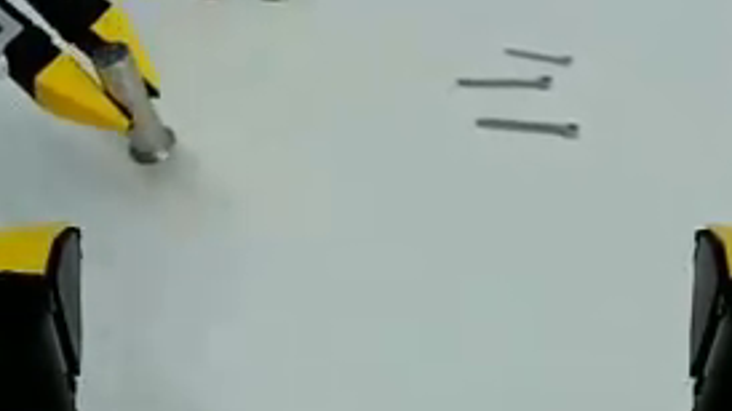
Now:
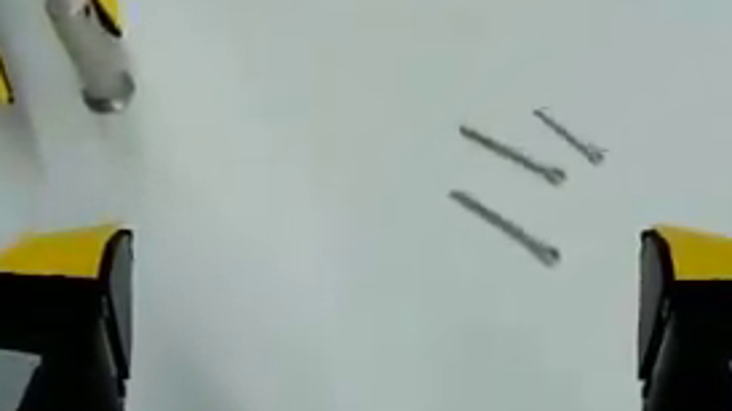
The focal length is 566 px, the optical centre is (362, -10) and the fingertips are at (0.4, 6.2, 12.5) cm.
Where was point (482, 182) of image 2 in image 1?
[494, 107]
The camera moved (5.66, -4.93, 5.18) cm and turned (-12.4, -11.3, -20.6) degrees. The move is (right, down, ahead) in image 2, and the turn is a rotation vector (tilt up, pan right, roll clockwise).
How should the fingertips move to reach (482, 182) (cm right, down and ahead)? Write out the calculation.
Match in image 1: (494, 107)
Lens distortion: small
Without the rotation = (494, 107) rotated by (12.4, 11.3, 20.6) degrees = (580, 49)
Shift in y = 49 - 182 = -133 px
Pixels from centre = 49 - (-10) = 59 px
Depth = (focal length * move down - pixels from centre * move ahead) / shift = (566 * (-4.93) - 59 * 5.18) / (-133) = (-2790.38 - 305.62) / (-133) = -3096 / (-133) = 23.3 cm
Right of the camera ≈ 5.2 cm
Down from the camera ≈ 8.4 cm
From the fingertips = (right, down, depth) - fingertips = (5.2, 8.4, 23.3) - (0.4, 6.2, 12.5) = (4.8, 2.2, 10.8) cm
Is that point where the fingertips would close? no
